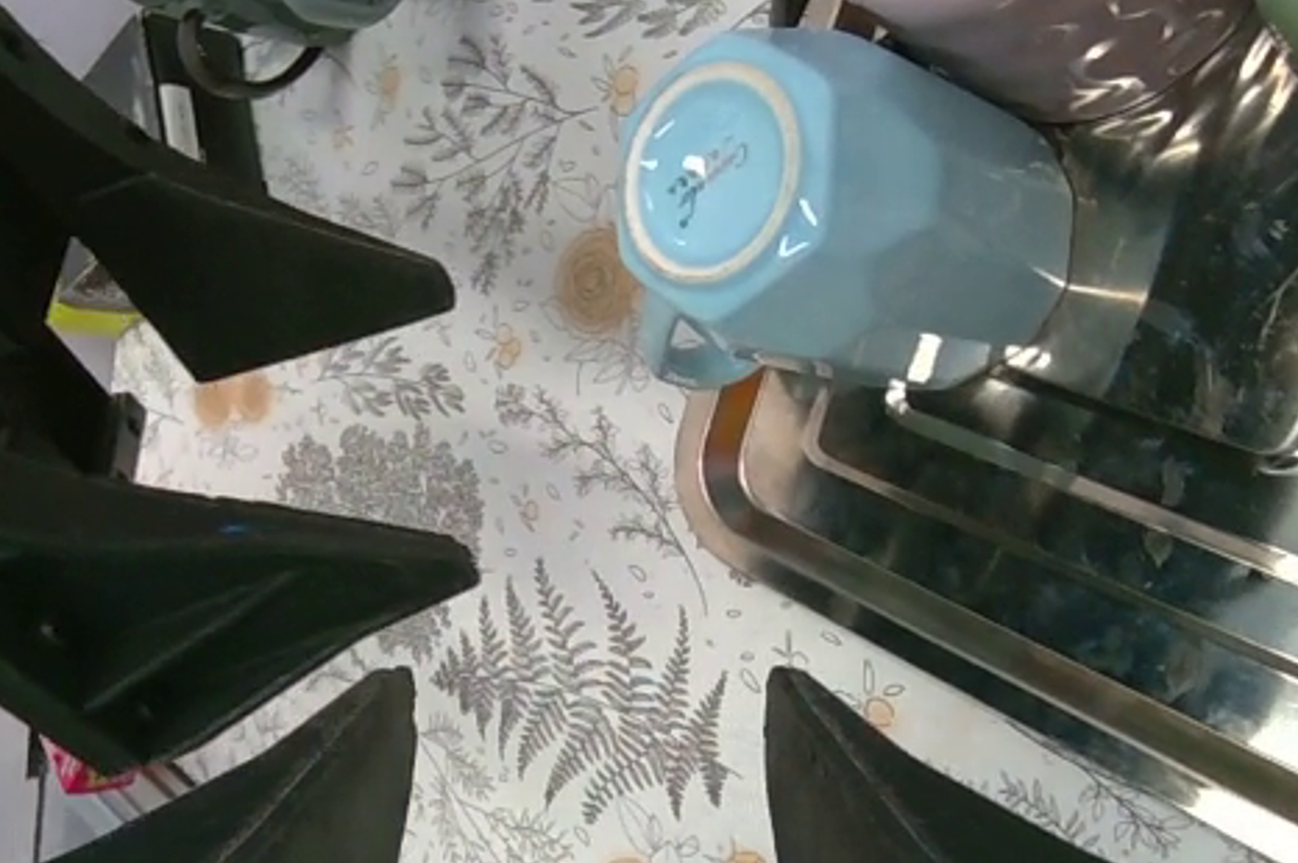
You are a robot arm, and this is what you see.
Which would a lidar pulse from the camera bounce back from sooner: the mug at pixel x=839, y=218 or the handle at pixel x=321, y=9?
The mug

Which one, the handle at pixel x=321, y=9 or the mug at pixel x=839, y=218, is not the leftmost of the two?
The mug

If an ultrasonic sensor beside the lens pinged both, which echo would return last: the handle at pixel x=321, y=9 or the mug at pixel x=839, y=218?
The handle

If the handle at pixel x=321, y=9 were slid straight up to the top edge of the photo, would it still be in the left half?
Yes

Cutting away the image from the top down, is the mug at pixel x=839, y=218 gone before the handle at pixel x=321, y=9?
No

